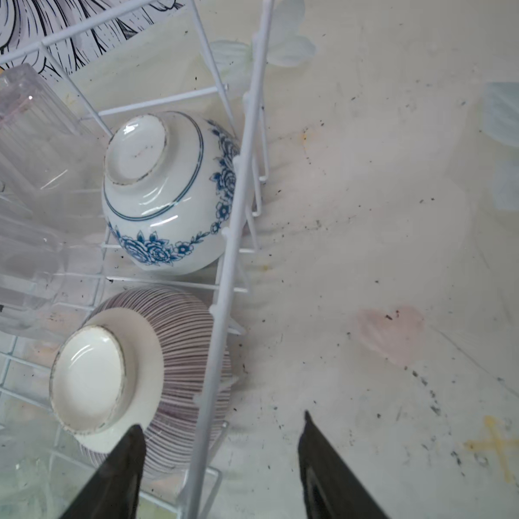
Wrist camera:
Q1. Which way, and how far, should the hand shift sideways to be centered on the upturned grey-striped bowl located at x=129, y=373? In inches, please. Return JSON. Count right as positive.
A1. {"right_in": -1.7}

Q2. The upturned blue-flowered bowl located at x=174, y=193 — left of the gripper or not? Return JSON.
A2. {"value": true}

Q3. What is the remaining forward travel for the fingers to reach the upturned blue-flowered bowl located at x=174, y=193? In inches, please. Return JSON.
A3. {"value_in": 4.2}

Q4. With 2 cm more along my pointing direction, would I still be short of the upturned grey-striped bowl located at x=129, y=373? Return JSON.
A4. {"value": true}

